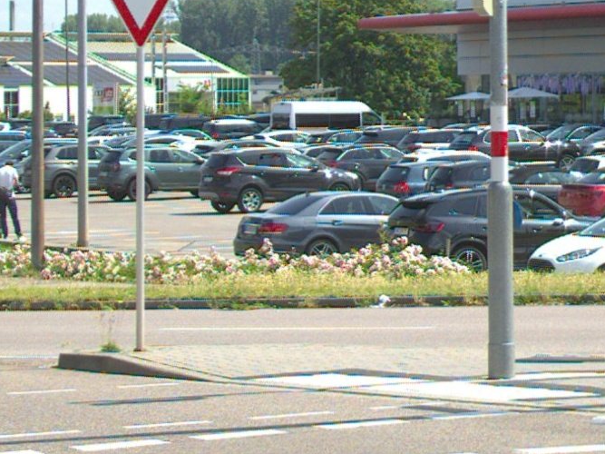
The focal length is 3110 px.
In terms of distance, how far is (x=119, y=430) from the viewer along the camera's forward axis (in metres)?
16.5

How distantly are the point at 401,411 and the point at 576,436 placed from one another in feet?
7.24

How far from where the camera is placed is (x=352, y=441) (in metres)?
15.2

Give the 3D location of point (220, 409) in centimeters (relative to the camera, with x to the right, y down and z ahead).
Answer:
(-46, 104, 1783)

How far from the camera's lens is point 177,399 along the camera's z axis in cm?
1888

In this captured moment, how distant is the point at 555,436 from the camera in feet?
49.3

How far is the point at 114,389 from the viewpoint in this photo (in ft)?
66.2

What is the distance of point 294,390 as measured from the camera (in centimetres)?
1936

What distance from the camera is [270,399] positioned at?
60.5 ft

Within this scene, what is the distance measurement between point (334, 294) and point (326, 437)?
19.4m

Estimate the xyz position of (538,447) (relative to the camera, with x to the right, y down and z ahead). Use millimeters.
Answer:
(1102, 1024, 14552)

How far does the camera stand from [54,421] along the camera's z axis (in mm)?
17431

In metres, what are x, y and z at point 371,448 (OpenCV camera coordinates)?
(0.33, 1.04, 14.78)

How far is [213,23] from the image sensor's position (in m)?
23.3
